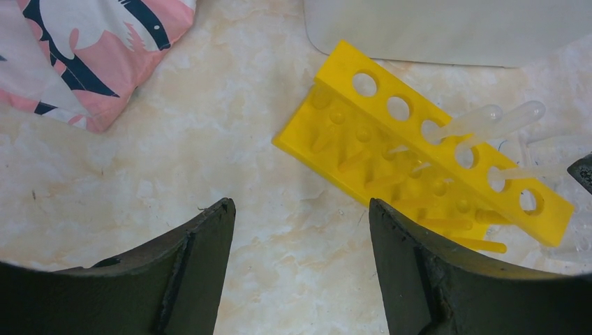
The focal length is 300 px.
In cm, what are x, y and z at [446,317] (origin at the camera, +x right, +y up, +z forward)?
(3.5, -3.6, 7.1)

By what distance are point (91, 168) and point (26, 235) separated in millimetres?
73

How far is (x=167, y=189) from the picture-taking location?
27.6 cm

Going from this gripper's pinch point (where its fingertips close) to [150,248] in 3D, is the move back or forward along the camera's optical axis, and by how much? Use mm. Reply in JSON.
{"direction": "back", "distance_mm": 63}

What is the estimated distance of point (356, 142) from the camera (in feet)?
0.980

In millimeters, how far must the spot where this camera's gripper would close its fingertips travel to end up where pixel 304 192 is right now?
148

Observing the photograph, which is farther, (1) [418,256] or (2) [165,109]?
(2) [165,109]

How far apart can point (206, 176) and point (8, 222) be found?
0.164 meters

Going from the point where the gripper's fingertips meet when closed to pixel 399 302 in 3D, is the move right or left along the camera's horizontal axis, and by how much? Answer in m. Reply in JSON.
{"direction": "right", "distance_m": 0.034}

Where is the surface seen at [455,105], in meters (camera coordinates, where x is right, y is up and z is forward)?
(0.177, 0.071, 0.344)

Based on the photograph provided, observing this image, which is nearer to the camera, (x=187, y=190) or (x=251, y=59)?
(x=187, y=190)

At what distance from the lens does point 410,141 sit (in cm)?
22.5

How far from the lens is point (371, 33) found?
278 millimetres

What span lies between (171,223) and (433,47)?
1.007ft

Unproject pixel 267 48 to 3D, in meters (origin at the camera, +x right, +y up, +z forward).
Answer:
(-0.036, 0.125, 0.316)

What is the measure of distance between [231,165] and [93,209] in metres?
0.125

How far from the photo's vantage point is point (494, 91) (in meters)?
0.356

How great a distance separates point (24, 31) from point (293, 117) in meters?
0.234

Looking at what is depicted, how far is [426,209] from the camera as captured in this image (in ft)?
0.991

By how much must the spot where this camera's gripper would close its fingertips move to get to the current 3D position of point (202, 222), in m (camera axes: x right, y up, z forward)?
(-0.035, 0.000, -0.043)

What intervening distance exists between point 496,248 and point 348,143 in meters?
0.156

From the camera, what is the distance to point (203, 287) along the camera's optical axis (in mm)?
102

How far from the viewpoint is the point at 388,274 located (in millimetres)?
116

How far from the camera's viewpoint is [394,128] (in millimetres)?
225

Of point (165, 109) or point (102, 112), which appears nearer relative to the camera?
point (102, 112)
